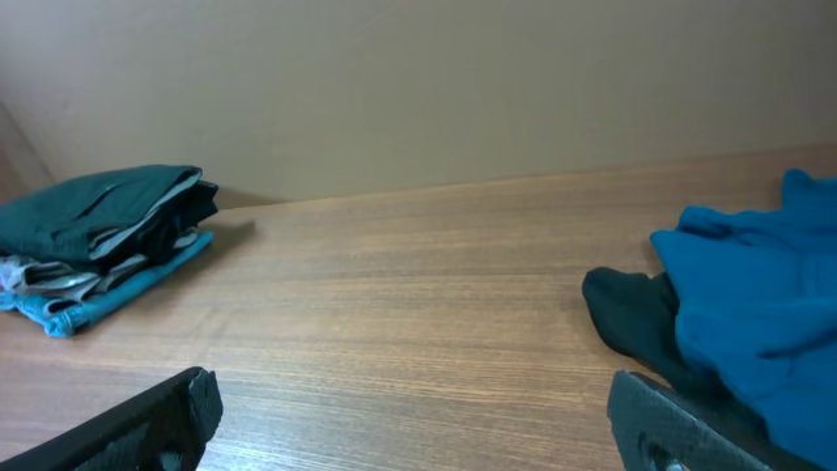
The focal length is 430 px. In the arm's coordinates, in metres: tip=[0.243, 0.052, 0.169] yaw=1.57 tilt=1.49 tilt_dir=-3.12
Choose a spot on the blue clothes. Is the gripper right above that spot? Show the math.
Blue clothes: pixel (757, 301)
Where the gripper would land: below the image
Gap right in the image ≈ 0.213 m
Gap up in the image ≈ 0.175 m
Image right, in the arm's axes = (cos(yaw), sin(yaw)) = (cos(1.57), sin(1.57)) = (0.001, 1.000)
Image up, in the arm's axes = (-sin(yaw), cos(yaw)) = (-1.000, 0.001)
Move = gap right × image right + gap up × image up = 0.213 × (0.001, 1.000) + 0.175 × (-1.000, 0.001) = (-0.175, 0.213) m
Goal = tip + move = (0.243, 0.052) + (-0.175, 0.213) = (0.068, 0.265) m
Length of the move = √((-0.175)² + 0.213²) = 0.276 m
Lined up (within 0.02 m)? 0.276 ≥ 0.02, so no
